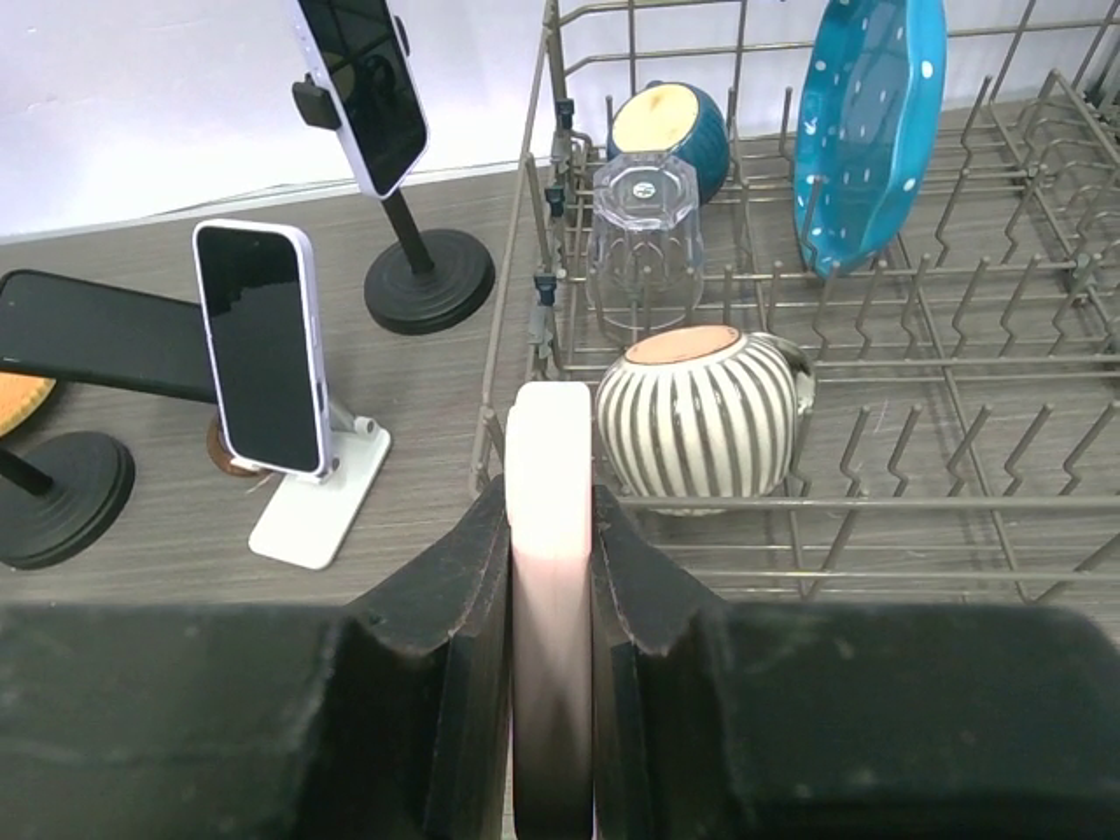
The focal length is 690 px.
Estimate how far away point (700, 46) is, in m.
0.577
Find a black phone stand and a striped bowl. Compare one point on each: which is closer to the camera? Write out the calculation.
Black phone stand: at (63, 494), depth ≈ 49.8 cm
Striped bowl: at (702, 406), depth ≈ 31.0 cm
Depths: 31.0 < 49.8
Answer: striped bowl
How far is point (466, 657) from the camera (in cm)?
6.5
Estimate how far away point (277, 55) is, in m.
0.607
